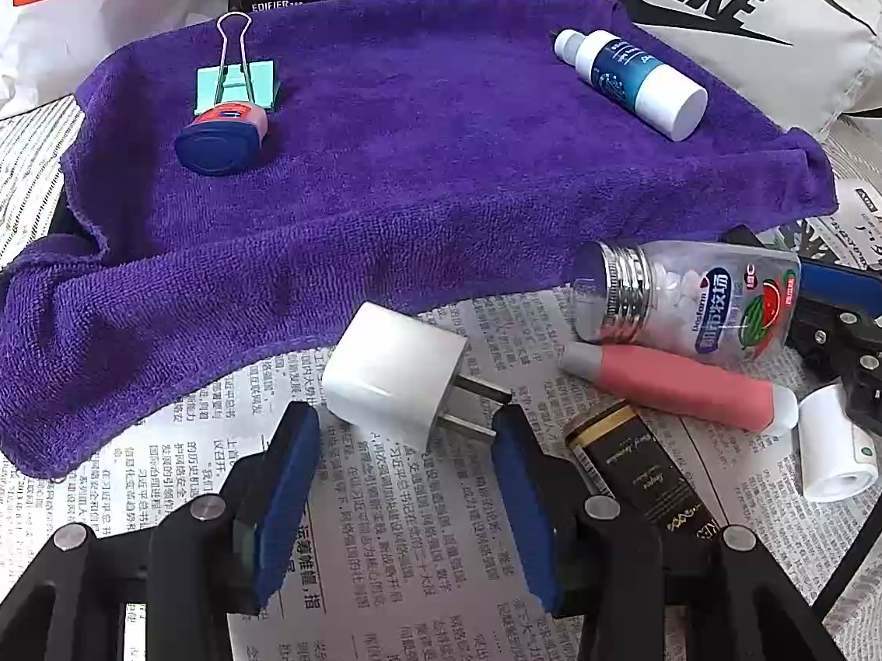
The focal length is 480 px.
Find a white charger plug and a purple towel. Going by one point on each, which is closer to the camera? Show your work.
White charger plug: at (390, 372), depth: about 11.2 cm
Purple towel: at (437, 162), depth: about 19.4 cm
Compare the depths: 11.2 < 19.4
Closer to the camera: white charger plug
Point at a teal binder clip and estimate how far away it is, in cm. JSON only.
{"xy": [243, 81], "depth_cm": 21.2}
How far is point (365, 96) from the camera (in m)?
0.229
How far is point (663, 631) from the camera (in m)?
0.046
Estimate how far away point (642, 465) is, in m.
0.110
